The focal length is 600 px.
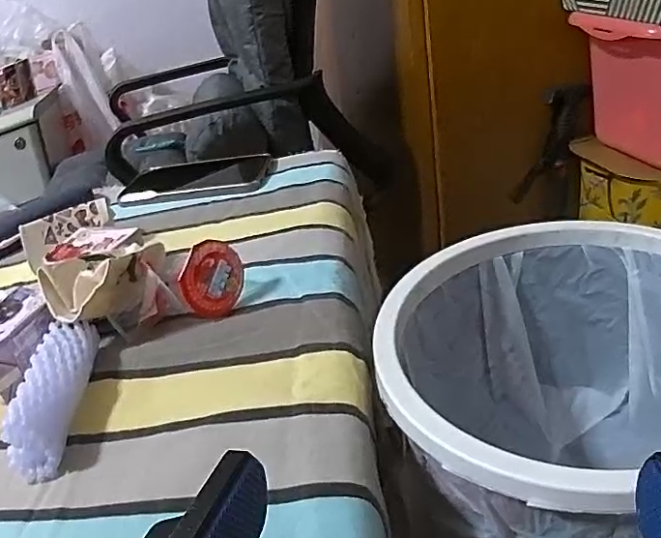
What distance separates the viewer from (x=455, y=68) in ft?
2.538

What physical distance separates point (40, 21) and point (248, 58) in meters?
0.825

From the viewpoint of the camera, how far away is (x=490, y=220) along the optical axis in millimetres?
897

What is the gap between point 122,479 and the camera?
0.256 m

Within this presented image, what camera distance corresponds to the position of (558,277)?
15.68 inches

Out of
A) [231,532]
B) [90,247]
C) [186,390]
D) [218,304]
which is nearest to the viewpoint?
[231,532]

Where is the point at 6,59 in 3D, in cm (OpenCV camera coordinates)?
(-77.9, -48.8, 118.6)

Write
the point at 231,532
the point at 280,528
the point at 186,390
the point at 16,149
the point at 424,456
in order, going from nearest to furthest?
1. the point at 231,532
2. the point at 280,528
3. the point at 424,456
4. the point at 186,390
5. the point at 16,149

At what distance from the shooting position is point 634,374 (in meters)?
0.388

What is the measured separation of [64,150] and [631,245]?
3.775ft

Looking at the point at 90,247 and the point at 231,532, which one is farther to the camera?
the point at 90,247

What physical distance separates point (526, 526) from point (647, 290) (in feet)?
0.697

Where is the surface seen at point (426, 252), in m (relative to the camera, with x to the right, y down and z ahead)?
(0.148, -0.027, 0.914)

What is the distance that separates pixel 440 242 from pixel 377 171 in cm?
14.8

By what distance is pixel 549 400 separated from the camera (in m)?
0.427

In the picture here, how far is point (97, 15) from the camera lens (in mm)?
1316

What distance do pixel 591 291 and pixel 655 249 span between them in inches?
2.28

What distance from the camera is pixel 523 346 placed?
0.413m

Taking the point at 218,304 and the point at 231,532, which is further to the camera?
the point at 218,304

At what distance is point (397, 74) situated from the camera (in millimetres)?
836

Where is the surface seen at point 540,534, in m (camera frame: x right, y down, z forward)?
(0.091, 0.119, 0.235)
